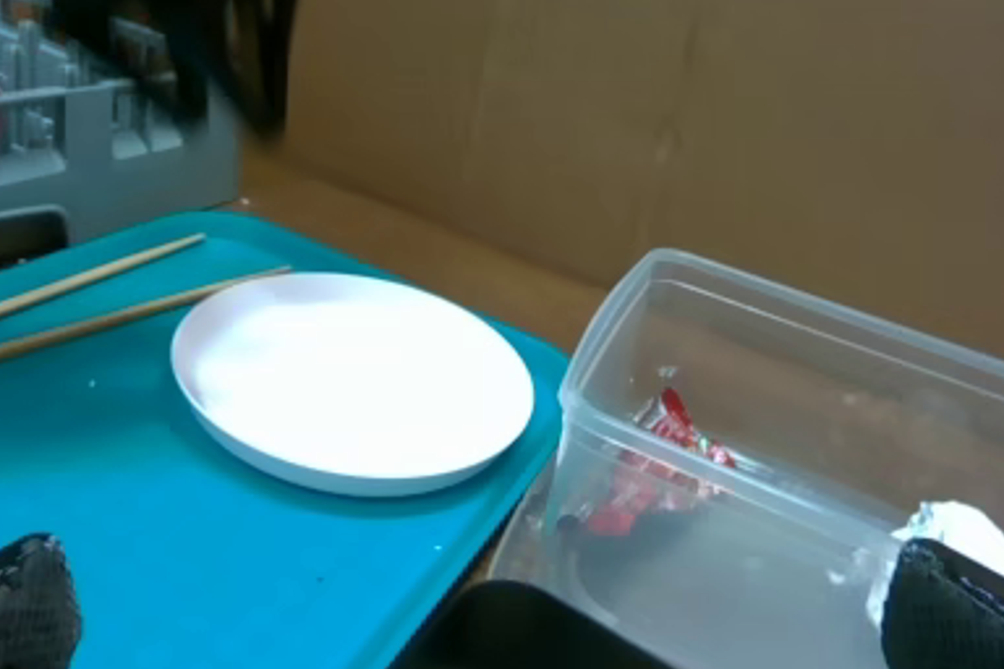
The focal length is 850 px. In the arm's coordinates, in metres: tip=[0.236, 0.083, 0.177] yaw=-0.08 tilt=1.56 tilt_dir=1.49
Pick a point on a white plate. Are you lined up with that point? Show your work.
White plate: at (359, 388)
Spot straight below the gripper: below the picture
Gap right in the picture ≈ -0.026 m
Gap up in the picture ≈ 0.307 m
Picture right, in the arm's axes = (cos(yaw), sin(yaw)) = (cos(-0.08), sin(-0.08)) = (0.997, -0.080)
Picture up, in the arm's axes = (-sin(yaw), cos(yaw)) = (0.080, 0.997)
Move = gap right · picture right + gap up · picture up = -0.026 · (0.997, -0.080) + 0.307 · (0.080, 0.997) = (-0.001, 0.308) m
Goal = tip + move = (0.236, 0.083) + (-0.001, 0.308) = (0.235, 0.391) m
Distance to move = √((-0.001)² + 0.308²) = 0.308 m
Lined up (within 0.02 m)? 0.308 ≥ 0.02, so no
